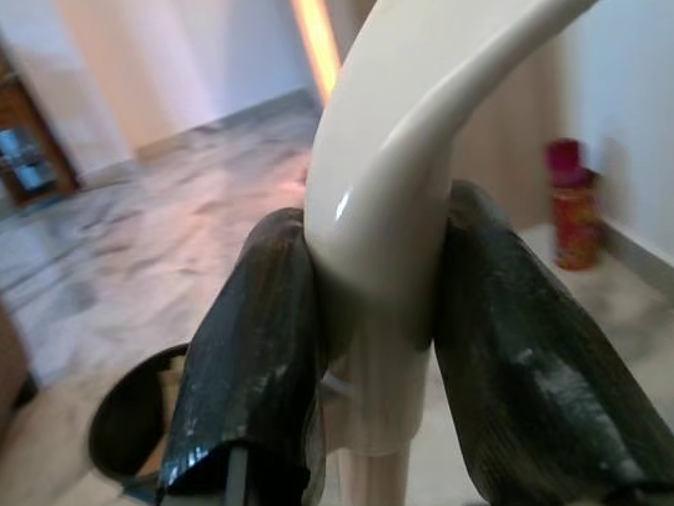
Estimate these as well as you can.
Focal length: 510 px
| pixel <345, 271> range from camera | 7 cm |
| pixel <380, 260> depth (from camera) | 7 cm |
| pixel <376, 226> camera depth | 7 cm |
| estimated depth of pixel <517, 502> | 9 cm |
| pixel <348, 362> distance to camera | 8 cm |
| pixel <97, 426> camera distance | 85 cm |
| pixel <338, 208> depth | 7 cm |
